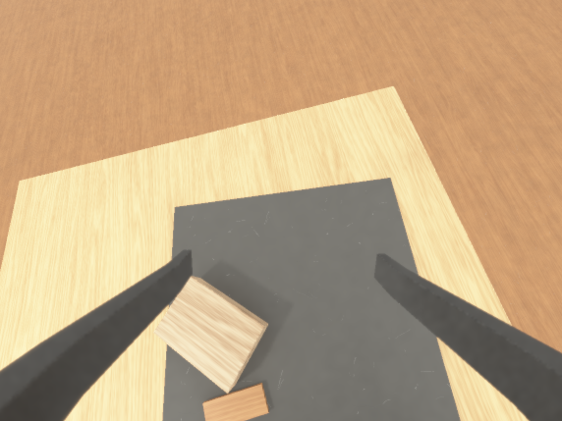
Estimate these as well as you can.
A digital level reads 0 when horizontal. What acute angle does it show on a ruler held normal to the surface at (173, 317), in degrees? 90
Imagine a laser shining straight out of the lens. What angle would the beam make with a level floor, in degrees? 69
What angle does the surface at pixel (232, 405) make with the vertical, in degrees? 90
